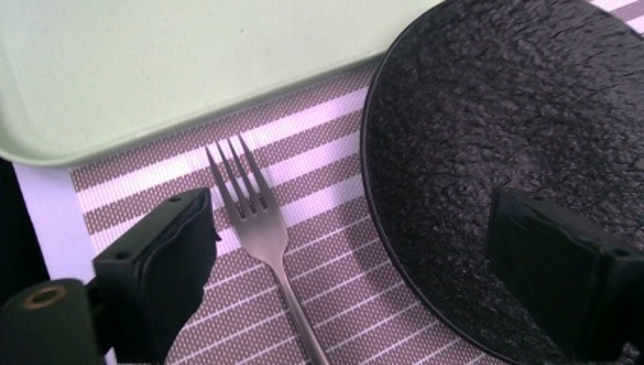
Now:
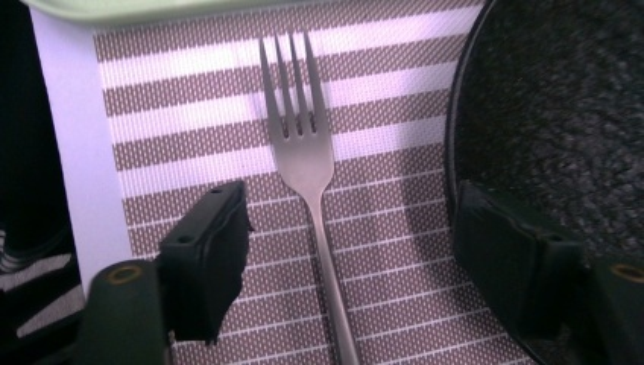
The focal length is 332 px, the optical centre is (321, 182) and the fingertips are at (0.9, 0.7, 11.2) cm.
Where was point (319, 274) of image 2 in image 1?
[295, 325]
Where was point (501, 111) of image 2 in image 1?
[403, 160]
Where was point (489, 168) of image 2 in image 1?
[406, 205]
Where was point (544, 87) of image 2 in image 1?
[431, 135]
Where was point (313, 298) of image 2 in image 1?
[295, 348]
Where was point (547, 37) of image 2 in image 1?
[421, 100]
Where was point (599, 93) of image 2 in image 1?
[472, 130]
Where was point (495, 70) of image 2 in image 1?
[390, 132]
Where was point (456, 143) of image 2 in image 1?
[374, 193]
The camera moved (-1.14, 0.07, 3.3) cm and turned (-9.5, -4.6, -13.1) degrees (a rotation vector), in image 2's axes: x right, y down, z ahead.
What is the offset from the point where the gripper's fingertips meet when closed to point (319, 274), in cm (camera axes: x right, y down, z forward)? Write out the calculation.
Same point in image 1: (295, 325)
Lens distortion: small
Corrected for the turn = (295, 325) rotated by (9.5, 4.6, 13.1) degrees = (298, 257)
Shift in x = 298 - 319 = -21 px
Pixels from centre = 298 - 321 = -23 px
Depth = (focal length * move right - pixels from centre * move ahead) / shift = (332 * (-1.14) - (-23) * 3.3) / (-21) = (-378.48 - (-75.9)) / (-21) = -302.58 / (-21) = 14.4 cm
Right of the camera = (x - centre x) * depth / focal length = (319 - 321) * 14.4 / 332 = -0.1 cm
Down from the camera = (y - centre y) * depth / focal length = (274 - 182) * 14.4 / 332 = 4.0 cm
From the fingertips = (right, down, depth) - fingertips = (-0.1, 4.0, 14.4) - (0.9, 0.7, 11.2) = (-1.0, 3.3, 3.2) cm
Between the fingers? no
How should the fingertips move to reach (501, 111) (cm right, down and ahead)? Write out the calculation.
Same point in image 1: (403, 160)
Lens distortion: small
Corrected for the turn = (403, 160) rotated by (9.5, 4.6, 13.1) degrees = (443, 126)
Shift in x = 443 - 501 = -58 px
Pixels from centre = 443 - 321 = 122 px
Depth = (focal length * move right - pixels from centre * move ahead) / shift = (332 * (-1.14) - 122 * 3.3) / (-58) = (-378.48 - 402.6) / (-58) = -781.08 / (-58) = 13.5 cm
Right of the camera = (x - centre x) * depth / focal length = (501 - 321) * 13.5 / 332 = 7.3 cm
Down from the camera = (y - centre y) * depth / focal length = (111 - 182) * 13.5 / 332 = -2.9 cm
From the fingertips = (right, down, depth) - fingertips = (7.3, -2.9, 13.5) - (0.9, 0.7, 11.2) = (6.4, -3.6, 2.3) cm
Between the fingers? no
